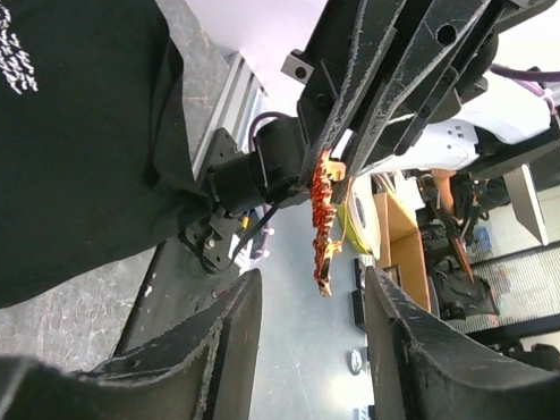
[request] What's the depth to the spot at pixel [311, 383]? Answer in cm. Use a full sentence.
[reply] Measured from the camera, the spot at pixel [311, 383] is 60.3 centimeters away.
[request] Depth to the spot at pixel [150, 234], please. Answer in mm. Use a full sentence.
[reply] Looking through the camera, the spot at pixel [150, 234] is about 420 millimeters away.
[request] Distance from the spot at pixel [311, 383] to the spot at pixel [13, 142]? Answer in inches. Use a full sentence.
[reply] In the real scene, the spot at pixel [13, 142] and the spot at pixel [311, 383] are separated by 18.0 inches, point to point.
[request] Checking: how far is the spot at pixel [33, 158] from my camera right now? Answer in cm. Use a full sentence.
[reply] The camera is separated from the spot at pixel [33, 158] by 34.1 centimeters.
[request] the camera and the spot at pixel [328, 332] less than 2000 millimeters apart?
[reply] Yes.
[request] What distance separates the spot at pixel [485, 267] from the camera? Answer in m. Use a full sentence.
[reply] The z-distance from the camera to the spot at pixel [485, 267] is 4.227 meters.
